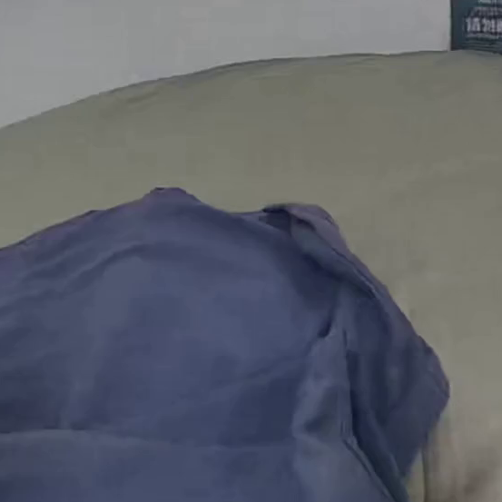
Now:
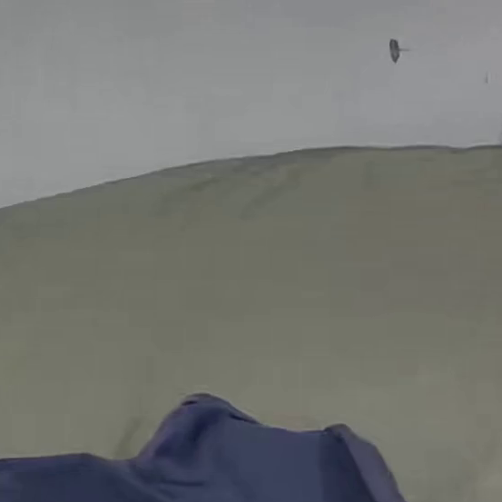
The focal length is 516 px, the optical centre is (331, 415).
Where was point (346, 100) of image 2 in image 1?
[282, 13]
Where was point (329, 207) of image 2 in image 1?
[253, 109]
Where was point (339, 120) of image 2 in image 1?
[276, 33]
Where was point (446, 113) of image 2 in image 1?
[384, 22]
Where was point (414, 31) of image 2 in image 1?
out of view
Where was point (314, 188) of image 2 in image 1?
[242, 94]
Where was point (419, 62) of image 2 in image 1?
out of view
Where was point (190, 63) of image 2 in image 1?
out of view
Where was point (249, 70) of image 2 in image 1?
out of view
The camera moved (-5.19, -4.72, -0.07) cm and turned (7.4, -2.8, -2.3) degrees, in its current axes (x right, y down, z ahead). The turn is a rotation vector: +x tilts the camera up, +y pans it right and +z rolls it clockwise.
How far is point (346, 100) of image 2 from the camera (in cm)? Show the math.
Match in image 1: (282, 13)
Lens distortion: too large to triangulate
Estimated depth ≈ 86.5 cm
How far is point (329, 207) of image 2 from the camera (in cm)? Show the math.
Match in image 1: (253, 109)
Lens distortion: too large to triangulate
Estimated depth ≈ 61.7 cm
